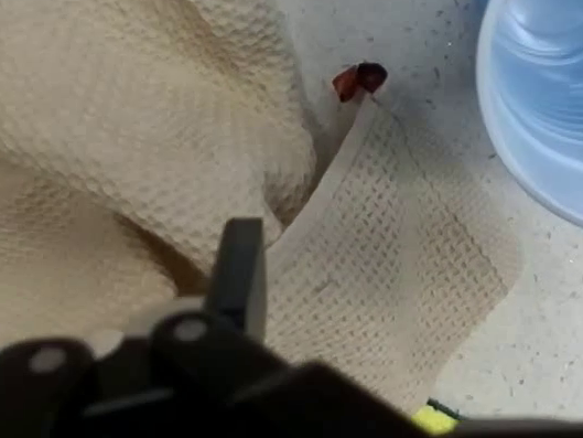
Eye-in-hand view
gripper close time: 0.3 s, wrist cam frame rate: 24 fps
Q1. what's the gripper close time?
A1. The gripper close time is 0.3 s.

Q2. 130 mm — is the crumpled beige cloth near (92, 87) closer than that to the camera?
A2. no

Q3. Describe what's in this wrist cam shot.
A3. A black gripper is over a crumpled beige textured cloth on a speckled pale surface, with a small reddish-brown object by the cloth's corner, a translucent bluish container at the right and a bit of something yellow at the bottom.

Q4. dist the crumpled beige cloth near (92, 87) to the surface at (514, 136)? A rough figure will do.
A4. 143 mm

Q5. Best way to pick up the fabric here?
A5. Pinch a raised fold between the jaws and lift slowly, so the gripper doesn't press into the hard surface underneath.

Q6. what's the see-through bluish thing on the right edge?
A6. It looks like a translucent plastic container, such as a cup or bowl, only partly in view.

